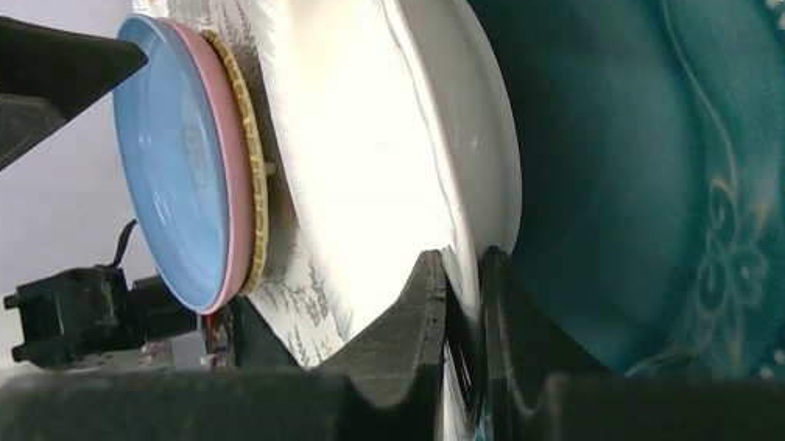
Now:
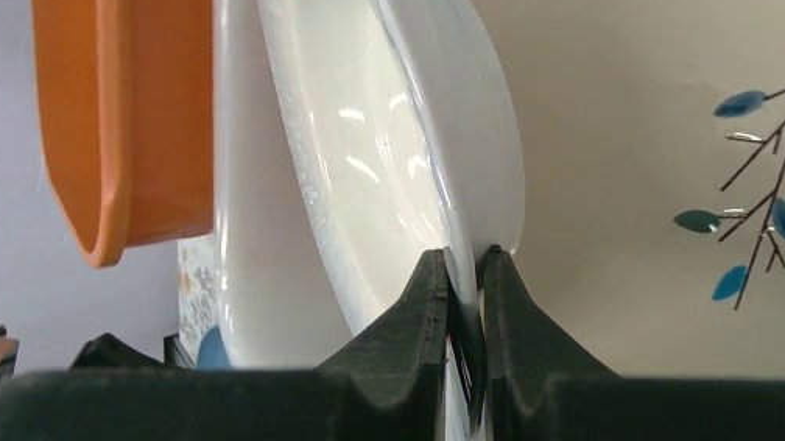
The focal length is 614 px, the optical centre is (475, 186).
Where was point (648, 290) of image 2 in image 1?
out of view
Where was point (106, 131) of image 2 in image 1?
out of view
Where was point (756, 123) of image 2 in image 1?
out of view
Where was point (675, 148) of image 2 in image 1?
out of view
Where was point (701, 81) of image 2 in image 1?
out of view
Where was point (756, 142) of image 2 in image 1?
out of view
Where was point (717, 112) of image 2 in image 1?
out of view
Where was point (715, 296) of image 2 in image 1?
out of view
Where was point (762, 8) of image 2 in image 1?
out of view
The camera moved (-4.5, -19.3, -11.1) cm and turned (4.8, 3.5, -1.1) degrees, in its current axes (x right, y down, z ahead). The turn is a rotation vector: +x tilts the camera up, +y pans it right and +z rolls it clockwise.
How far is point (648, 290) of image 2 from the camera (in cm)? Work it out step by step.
In image 1: out of view, so can't triangulate
Estimated depth ≈ 19.2 cm
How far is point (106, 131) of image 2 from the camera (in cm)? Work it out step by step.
In image 1: out of view, so can't triangulate
Estimated depth ≈ 27.5 cm
